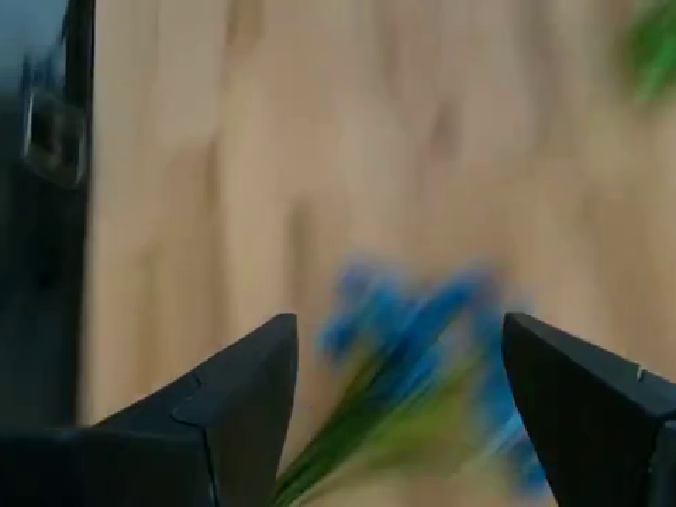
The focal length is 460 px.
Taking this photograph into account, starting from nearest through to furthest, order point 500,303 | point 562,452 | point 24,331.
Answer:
point 562,452 → point 500,303 → point 24,331

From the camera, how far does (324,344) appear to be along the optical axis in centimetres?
28.9

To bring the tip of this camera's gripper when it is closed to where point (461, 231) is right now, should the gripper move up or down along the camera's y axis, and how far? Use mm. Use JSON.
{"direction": "up", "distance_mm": 33}

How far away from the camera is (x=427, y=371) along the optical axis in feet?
0.908

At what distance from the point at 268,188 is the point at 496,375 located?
0.631 feet

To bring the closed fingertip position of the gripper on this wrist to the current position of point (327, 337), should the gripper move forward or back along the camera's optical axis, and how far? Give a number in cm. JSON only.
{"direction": "forward", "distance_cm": 18.2}

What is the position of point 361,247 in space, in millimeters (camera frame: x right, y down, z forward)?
(16, -4, 301)

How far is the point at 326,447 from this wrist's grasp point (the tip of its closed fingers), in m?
0.194

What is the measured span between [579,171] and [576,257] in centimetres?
5.9

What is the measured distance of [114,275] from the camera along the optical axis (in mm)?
318

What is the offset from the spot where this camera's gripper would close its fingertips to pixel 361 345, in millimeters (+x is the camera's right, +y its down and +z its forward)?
(-2, 39, 178)

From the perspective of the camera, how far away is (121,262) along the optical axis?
1.050 feet

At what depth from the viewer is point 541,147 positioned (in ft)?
0.989

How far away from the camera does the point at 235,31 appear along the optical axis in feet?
1.163

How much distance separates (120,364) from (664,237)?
0.358 metres

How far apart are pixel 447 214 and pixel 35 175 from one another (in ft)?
0.919

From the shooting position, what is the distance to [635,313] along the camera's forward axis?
0.269 metres

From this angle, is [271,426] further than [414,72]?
No

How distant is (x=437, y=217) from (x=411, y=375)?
103 mm

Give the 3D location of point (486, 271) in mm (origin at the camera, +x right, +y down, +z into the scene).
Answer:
(95, 11, 287)

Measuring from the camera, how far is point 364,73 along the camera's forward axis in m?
0.332

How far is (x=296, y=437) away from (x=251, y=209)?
151mm

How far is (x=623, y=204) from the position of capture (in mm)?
285

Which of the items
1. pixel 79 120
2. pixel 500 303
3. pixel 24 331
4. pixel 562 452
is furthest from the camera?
pixel 79 120

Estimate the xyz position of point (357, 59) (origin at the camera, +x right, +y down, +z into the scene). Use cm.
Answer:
(1.5, -14.2, 33.5)

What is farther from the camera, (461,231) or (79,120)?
(79,120)

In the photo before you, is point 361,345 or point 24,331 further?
point 24,331
